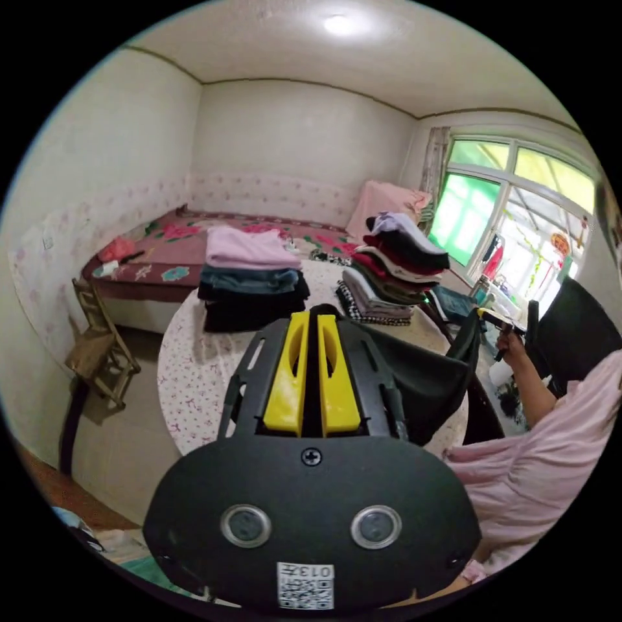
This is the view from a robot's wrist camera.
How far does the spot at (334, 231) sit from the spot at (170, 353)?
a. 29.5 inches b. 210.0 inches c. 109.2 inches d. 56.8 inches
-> c. 109.2 inches
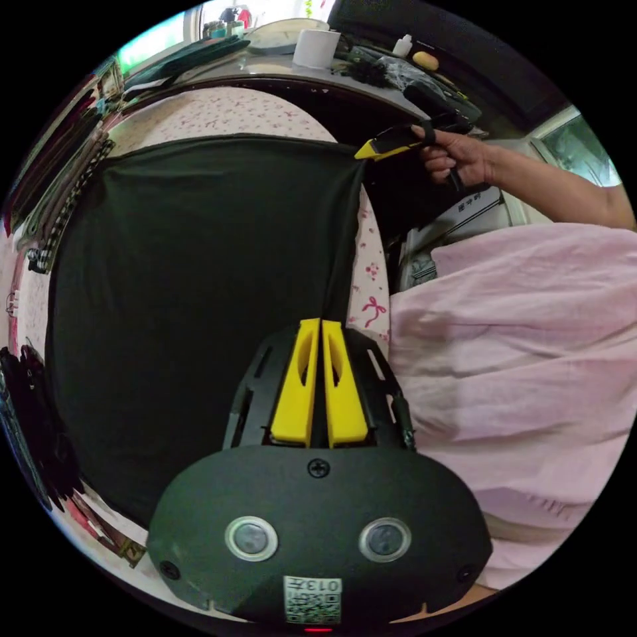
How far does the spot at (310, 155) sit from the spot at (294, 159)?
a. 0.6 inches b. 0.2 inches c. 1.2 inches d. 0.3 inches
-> c. 1.2 inches
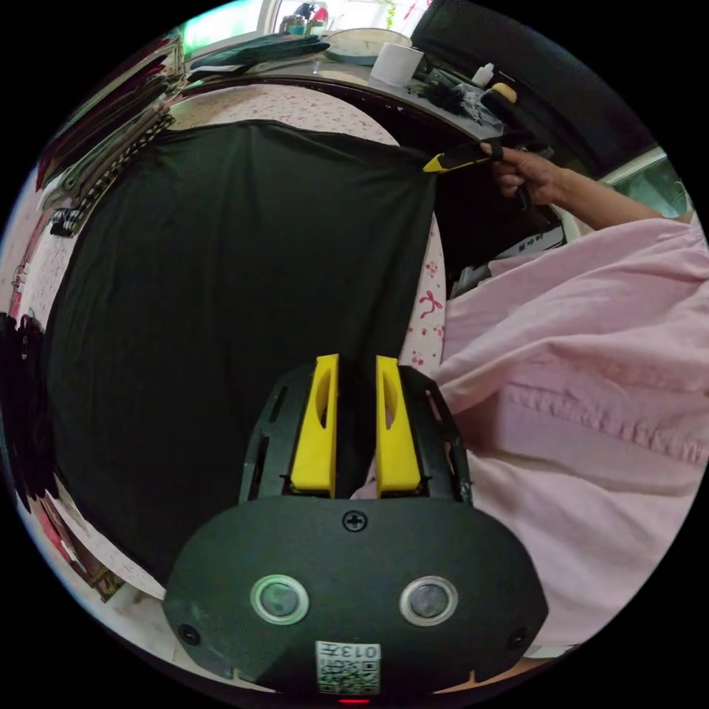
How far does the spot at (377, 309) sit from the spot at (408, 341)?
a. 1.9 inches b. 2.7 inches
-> a. 1.9 inches
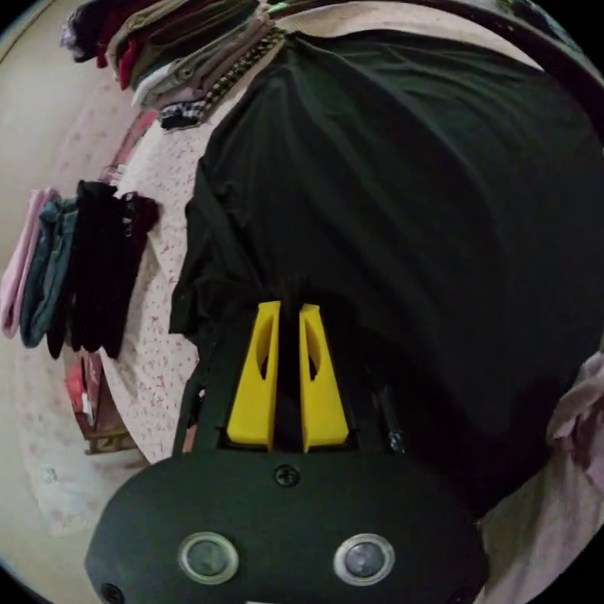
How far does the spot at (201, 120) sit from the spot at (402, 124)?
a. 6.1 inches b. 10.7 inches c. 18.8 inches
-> c. 18.8 inches
